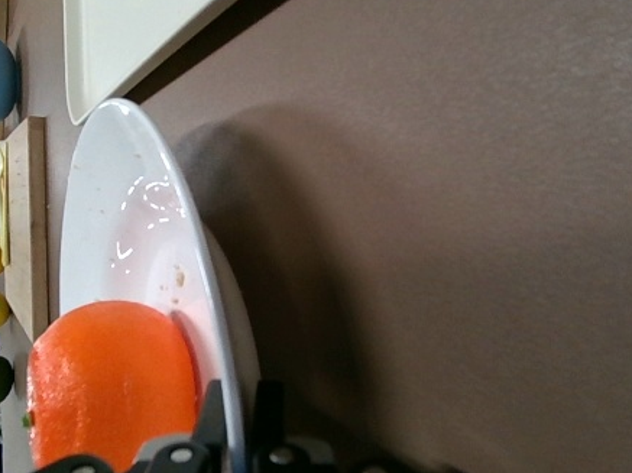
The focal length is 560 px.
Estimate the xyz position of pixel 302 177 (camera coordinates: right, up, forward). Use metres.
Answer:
(-0.004, 0.017, 0.158)

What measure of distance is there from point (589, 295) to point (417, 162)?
0.045 meters

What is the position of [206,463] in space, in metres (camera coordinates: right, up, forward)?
(-0.023, -0.048, 0.119)

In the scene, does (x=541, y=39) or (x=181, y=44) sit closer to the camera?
(x=541, y=39)

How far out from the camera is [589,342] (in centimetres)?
9.2

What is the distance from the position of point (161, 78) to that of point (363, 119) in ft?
0.499

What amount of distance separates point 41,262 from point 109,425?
444mm

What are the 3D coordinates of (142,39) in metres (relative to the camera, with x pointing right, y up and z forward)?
(-0.085, 0.096, 0.265)

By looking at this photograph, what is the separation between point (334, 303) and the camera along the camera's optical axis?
0.485 ft

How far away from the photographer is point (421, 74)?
119 mm

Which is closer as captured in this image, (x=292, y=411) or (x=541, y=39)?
(x=541, y=39)

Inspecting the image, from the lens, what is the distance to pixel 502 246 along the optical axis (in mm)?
104

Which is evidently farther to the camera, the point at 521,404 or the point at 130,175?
the point at 130,175

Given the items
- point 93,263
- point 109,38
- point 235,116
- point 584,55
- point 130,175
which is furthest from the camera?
point 109,38

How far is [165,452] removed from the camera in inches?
4.69

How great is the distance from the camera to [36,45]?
59.9 cm

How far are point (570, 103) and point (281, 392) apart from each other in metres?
0.101

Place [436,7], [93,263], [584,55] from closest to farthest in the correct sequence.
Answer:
1. [584,55]
2. [436,7]
3. [93,263]

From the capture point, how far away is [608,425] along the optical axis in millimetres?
90

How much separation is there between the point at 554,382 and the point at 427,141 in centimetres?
5.2

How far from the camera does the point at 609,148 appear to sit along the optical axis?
87 millimetres

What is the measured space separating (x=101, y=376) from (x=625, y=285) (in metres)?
0.158

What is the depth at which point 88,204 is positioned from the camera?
0.258 meters
